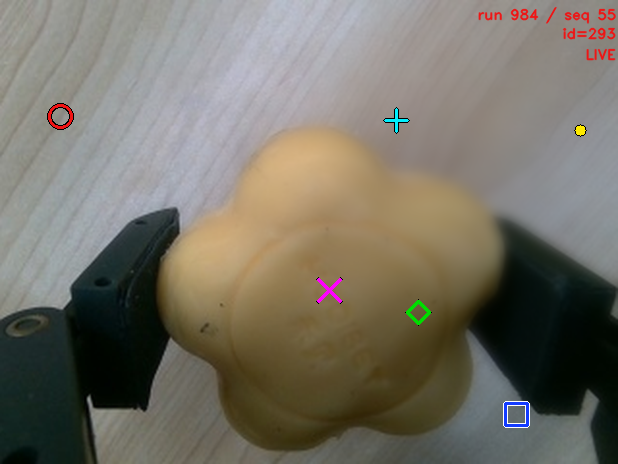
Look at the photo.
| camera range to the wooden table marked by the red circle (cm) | 12 |
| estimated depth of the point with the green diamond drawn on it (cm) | 6 |
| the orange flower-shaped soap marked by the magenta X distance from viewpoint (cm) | 6 |
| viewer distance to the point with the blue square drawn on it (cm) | 13 |
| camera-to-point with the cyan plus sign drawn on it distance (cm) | 12 |
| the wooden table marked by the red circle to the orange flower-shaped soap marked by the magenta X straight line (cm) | 11 |
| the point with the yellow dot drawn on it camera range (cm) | 12 |
